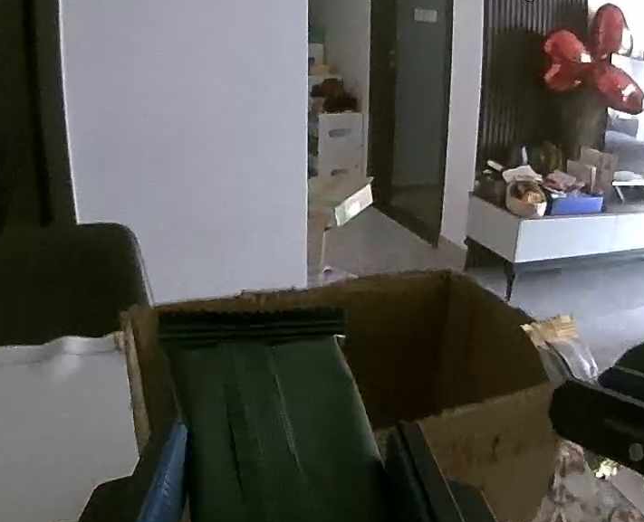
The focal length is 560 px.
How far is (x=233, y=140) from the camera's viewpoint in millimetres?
1346

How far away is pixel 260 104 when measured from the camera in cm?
134.0

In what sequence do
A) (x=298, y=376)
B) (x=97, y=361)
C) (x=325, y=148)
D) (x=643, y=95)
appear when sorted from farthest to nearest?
(x=325, y=148) > (x=643, y=95) > (x=97, y=361) > (x=298, y=376)

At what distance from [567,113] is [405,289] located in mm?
2517

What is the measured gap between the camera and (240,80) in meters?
1.299

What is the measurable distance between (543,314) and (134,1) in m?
1.986

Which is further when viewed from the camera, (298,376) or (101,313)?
(101,313)

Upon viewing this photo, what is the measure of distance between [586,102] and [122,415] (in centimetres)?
260.9

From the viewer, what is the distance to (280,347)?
13.7 centimetres

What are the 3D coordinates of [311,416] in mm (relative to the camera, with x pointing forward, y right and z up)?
(123, -2, -35)

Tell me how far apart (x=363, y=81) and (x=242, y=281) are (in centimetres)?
241.5

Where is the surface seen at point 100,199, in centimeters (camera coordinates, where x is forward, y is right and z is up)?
(127.1, -53.4, 15.4)

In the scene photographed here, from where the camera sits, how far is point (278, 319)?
0.144 metres

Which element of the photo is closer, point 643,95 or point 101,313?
point 101,313

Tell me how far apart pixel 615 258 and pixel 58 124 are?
2553 millimetres

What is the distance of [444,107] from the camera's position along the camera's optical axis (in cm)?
281.7

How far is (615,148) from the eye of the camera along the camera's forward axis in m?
2.683

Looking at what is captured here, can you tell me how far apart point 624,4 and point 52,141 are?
9.394ft

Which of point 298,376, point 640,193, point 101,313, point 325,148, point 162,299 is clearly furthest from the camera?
point 325,148

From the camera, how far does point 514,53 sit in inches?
93.61

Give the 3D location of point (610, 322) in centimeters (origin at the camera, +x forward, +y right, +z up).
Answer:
(224.8, 129.7, -25.7)

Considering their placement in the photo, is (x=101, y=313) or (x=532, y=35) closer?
(x=101, y=313)

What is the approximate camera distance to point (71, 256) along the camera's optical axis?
610 millimetres
